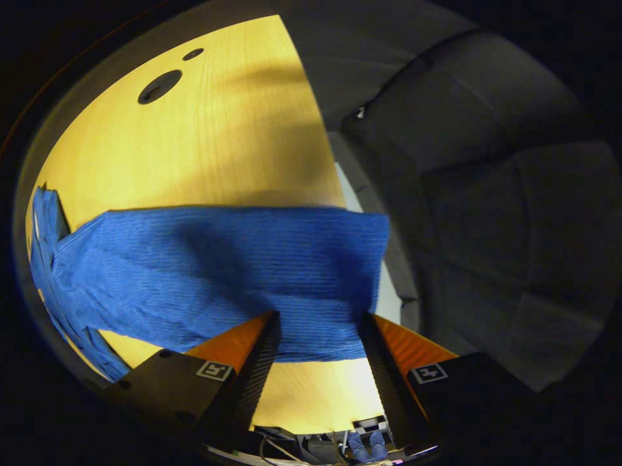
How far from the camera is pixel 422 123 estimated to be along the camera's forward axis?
37.3cm

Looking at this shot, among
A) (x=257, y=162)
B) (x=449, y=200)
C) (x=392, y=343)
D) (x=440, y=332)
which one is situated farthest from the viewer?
(x=440, y=332)

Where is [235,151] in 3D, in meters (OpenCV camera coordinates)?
(-0.048, -0.059, 0.116)

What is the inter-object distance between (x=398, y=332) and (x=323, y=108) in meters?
0.59

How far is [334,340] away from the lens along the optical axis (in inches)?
4.97

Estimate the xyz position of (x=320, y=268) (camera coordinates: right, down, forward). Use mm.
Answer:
(6, 25, 128)

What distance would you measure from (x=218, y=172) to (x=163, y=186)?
0.135 ft

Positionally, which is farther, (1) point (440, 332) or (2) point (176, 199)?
(1) point (440, 332)

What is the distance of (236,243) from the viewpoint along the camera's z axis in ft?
0.40

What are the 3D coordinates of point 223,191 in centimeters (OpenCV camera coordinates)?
(-5.4, -2.9, 11.8)

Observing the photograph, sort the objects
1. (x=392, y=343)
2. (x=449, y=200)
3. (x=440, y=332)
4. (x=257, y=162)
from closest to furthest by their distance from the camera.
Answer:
(x=392, y=343), (x=257, y=162), (x=449, y=200), (x=440, y=332)

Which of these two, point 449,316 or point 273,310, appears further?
point 449,316

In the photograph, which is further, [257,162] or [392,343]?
[257,162]

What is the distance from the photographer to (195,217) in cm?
11.5

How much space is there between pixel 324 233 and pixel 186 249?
9.0 cm

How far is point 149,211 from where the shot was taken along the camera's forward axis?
10.8 cm

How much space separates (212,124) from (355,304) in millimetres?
169

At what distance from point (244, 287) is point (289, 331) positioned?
4.6cm

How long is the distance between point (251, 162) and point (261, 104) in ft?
0.17

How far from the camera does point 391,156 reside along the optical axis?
0.54 m

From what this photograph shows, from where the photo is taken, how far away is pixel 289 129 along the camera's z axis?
12.0cm

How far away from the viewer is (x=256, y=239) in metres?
0.12

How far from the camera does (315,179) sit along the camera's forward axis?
12.8 cm
